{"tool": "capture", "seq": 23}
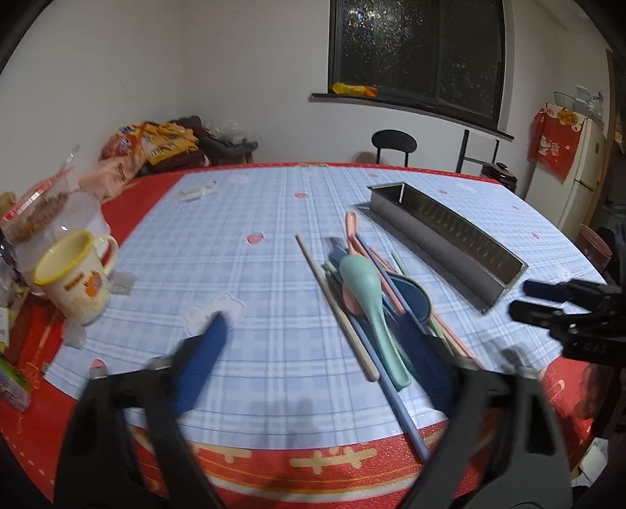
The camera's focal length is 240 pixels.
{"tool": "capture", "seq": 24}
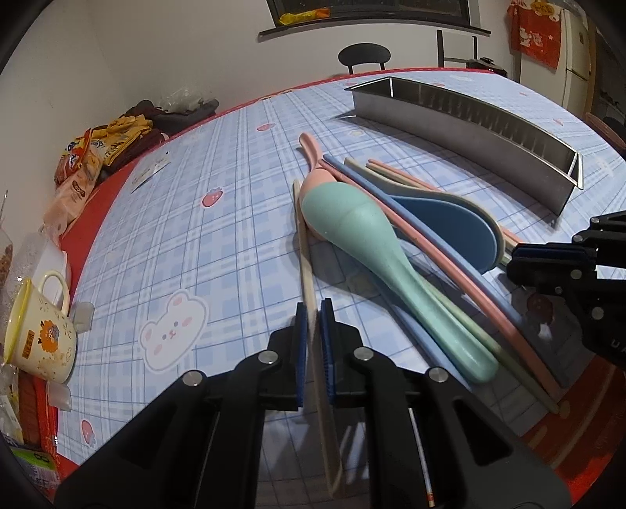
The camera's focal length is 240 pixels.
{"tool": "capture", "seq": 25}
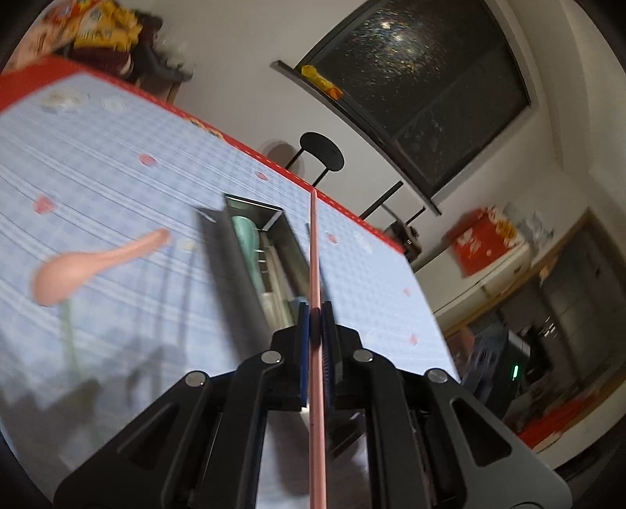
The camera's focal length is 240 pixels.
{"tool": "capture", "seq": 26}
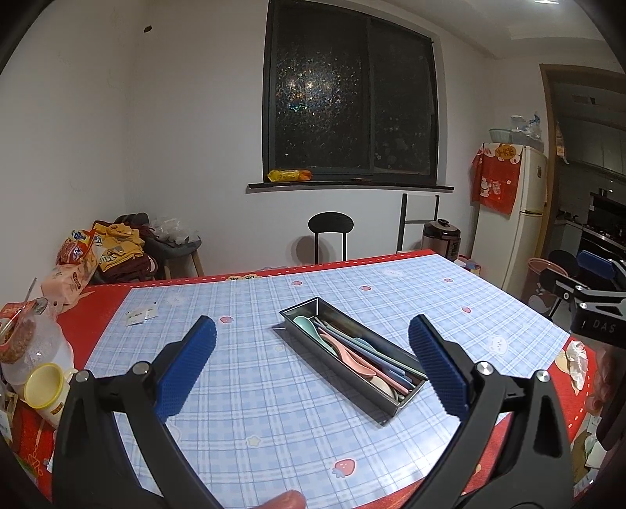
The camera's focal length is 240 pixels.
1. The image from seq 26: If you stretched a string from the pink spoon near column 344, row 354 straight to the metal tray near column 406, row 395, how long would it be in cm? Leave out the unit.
12.8
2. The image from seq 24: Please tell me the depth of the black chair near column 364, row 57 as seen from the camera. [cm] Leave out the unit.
83.0
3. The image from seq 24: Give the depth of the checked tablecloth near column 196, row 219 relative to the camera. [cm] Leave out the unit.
21.4
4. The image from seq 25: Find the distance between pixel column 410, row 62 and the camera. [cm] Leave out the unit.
99.8
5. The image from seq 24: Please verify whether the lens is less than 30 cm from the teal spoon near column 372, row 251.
yes
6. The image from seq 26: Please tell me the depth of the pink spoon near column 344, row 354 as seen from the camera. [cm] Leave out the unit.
36.8
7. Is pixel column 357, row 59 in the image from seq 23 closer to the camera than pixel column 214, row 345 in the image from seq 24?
no
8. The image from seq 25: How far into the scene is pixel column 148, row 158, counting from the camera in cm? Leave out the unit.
25.5
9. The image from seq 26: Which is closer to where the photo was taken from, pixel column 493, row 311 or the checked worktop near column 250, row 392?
checked worktop near column 250, row 392
